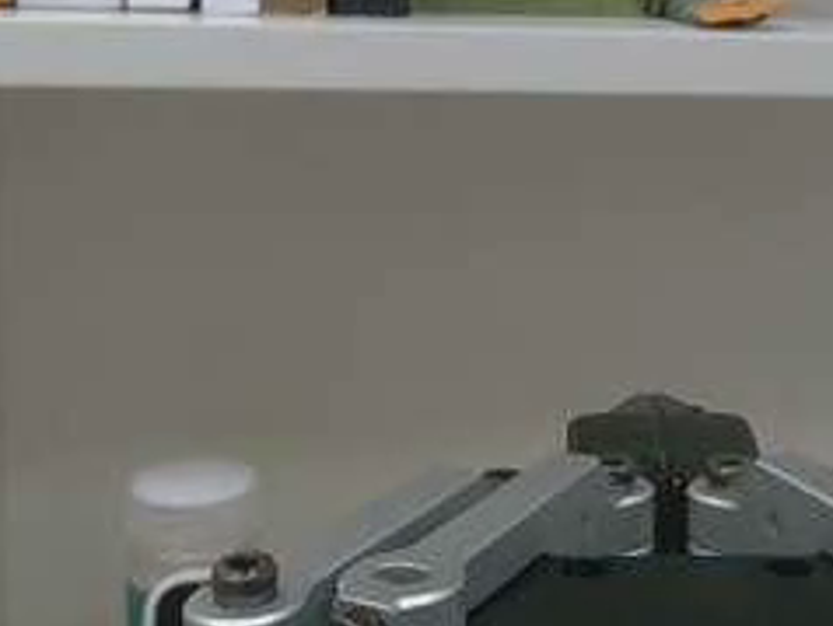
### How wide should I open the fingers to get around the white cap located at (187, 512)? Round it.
4 cm.

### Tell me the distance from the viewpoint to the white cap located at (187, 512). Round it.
41 cm.

